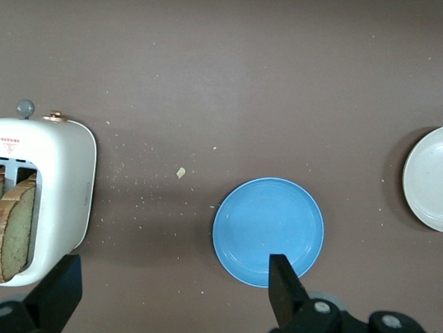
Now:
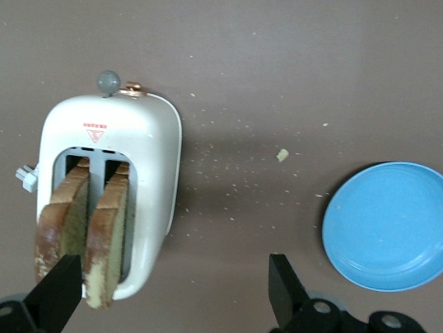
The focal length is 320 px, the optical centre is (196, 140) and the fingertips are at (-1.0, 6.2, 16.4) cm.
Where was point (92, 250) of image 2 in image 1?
out of view
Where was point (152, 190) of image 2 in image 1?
[55, 191]
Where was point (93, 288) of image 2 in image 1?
out of view
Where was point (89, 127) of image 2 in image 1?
[5, 141]
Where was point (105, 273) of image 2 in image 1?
[1, 247]
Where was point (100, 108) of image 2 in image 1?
[15, 127]
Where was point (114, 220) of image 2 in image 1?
[13, 208]
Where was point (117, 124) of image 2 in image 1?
[27, 139]
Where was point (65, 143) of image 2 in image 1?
out of view
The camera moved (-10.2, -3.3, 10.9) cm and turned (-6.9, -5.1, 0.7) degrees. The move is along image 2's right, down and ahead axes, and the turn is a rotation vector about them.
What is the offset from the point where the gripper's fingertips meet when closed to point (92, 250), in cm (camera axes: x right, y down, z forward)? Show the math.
Match in image 1: out of view, so can't triangulate
Depth ≈ 25.5 cm
Right of the camera = (x − centre x) × depth / focal length = (92 − 196) × 25.5 / 320 = -8.3 cm
Down from the camera = (y − centre y) × depth / focal length = (250 − 140) × 25.5 / 320 = 8.8 cm
Offset = (right, down, depth) − fingertips = (-8.3, 8.8, 25.5) − (-1.0, 6.2, 16.4) = (-7.3, 2.6, 9.1) cm
Between the fingers? no
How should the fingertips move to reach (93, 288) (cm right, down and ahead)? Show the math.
Match in image 1: out of view, so can't triangulate
Depth ≈ 26.3 cm
Right of the camera = (x − centre x) × depth / focal length = (93 − 196) × 26.3 / 320 = -8.5 cm
Down from the camera = (y − centre y) × depth / focal length = (288 − 140) × 26.3 / 320 = 12.2 cm
Offset = (right, down, depth) − fingertips = (-8.5, 12.2, 26.3) − (-1.0, 6.2, 16.4) = (-7.5, 6.0, 9.9) cm
Between the fingers? no
